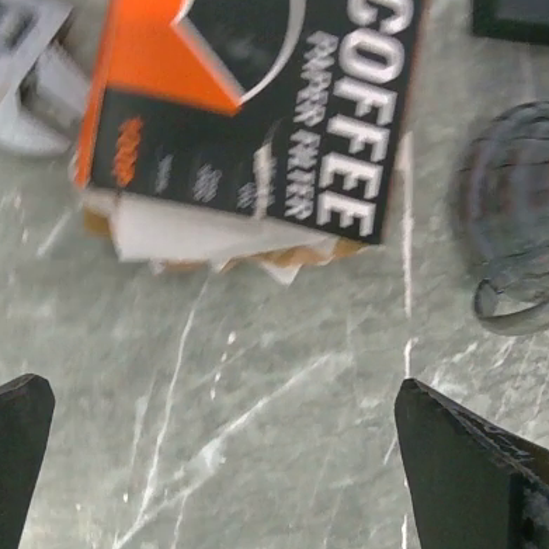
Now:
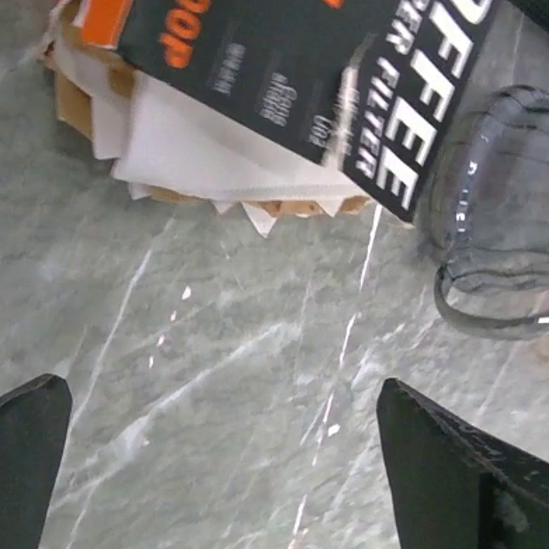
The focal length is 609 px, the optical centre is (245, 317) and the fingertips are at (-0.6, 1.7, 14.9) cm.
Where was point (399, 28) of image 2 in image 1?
[303, 110]
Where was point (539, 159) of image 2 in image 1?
[535, 162]
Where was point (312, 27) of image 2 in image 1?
[221, 131]
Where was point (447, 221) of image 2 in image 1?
[474, 239]
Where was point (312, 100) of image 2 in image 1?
[235, 176]
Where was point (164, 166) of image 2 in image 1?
[150, 244]
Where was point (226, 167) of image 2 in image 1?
[201, 236]
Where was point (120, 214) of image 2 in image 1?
[163, 288]
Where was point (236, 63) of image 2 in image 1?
[167, 167]
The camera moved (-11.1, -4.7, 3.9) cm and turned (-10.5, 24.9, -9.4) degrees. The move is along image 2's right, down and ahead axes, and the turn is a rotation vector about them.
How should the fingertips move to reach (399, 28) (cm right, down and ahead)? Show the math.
Same point in image 1: (303, 110)
Lens distortion: small
With the camera's turn undone = (303, 110) rotated by (10.5, -24.9, 9.4) degrees = (73, -47)
Disparity in x = 73 - 399 = -326 px
Pixels from centre = 73 - 245 = -172 px
Depth = (focal length * move right - pixels from centre * move ahead) / disparity = (609 * (-11.1) - (-172) * 3.9) / (-326) = (-6759.9 - (-670.8)) / (-326) = -6089.1 / (-326) = 18.7 cm
Right of the camera = (x - centre x) * depth / focal length = (399 - 245) * 18.7 / 609 = 4.7 cm
Down from the camera = (y - centre y) * depth / focal length = (28 - 317) * 18.7 / 609 = -8.9 cm
Offset = (right, down, depth) - fingertips = (4.7, -8.9, 18.7) - (-0.6, 1.7, 14.9) = (5.3, -10.6, 3.8) cm
Between the fingers? no
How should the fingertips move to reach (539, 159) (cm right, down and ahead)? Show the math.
Same point in image 1: (535, 162)
Lens distortion: small
With the camera's turn undone = (535, 162) rotated by (10.5, -24.9, 9.4) degrees = (287, 87)
Disparity in x = 287 - 539 = -252 px
Pixels from centre = 287 - 245 = 42 px
Depth = (focal length * move right - pixels from centre * move ahead) / disparity = (609 * (-11.1) - 42 * 3.9) / (-252) = (-6759.9 - 163.8) / (-252) = -6923.7 / (-252) = 27.5 cm
Right of the camera = (x - centre x) * depth / focal length = (539 - 245) * 27.5 / 609 = 13.3 cm
Down from the camera = (y - centre y) * depth / focal length = (159 - 317) * 27.5 / 609 = -7.1 cm
Offset = (right, down, depth) - fingertips = (13.3, -7.1, 27.5) - (-0.6, 1.7, 14.9) = (13.9, -8.8, 12.6) cm
Between the fingers? no
